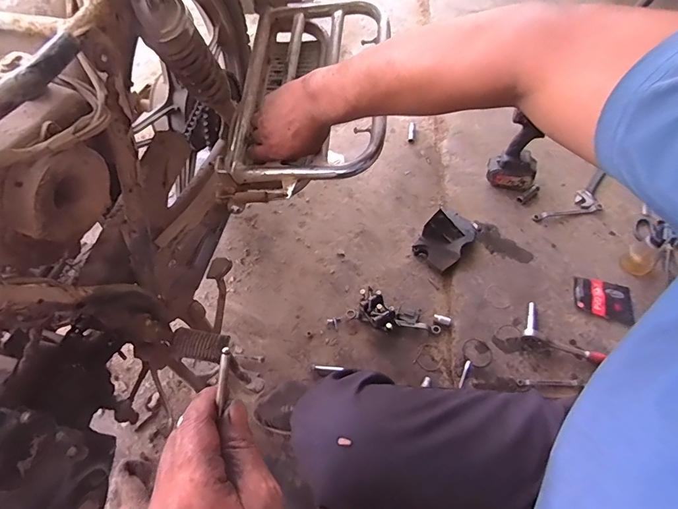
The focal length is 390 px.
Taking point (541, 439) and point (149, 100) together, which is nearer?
point (541, 439)

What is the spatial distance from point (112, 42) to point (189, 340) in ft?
1.320

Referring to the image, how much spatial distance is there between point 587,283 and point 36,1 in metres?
1.147

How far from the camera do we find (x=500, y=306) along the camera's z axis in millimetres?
956

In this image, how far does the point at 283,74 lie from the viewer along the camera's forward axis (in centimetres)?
64.2

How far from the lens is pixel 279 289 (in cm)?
99.7

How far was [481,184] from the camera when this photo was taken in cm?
115.7

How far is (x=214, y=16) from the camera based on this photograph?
2.705 feet

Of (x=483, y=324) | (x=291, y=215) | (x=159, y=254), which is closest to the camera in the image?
(x=159, y=254)

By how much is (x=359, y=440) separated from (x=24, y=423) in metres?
0.312

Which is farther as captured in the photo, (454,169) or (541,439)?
(454,169)

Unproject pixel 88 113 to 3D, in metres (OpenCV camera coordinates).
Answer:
(-0.259, -0.147, 0.405)

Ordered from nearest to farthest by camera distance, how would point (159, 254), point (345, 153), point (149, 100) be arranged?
point (159, 254) < point (149, 100) < point (345, 153)

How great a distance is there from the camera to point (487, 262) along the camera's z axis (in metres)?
1.019

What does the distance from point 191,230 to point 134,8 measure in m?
0.285

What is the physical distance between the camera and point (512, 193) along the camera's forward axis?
1130 mm

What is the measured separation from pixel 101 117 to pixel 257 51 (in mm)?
344

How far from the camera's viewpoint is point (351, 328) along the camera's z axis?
3.065 ft

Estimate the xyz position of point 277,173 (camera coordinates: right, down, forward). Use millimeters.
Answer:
(-88, -117, 561)

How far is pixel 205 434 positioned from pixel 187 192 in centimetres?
49.3

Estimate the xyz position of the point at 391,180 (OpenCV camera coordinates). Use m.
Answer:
(0.160, -0.227, 1.195)

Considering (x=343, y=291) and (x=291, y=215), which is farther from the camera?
(x=291, y=215)

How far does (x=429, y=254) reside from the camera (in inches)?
40.42
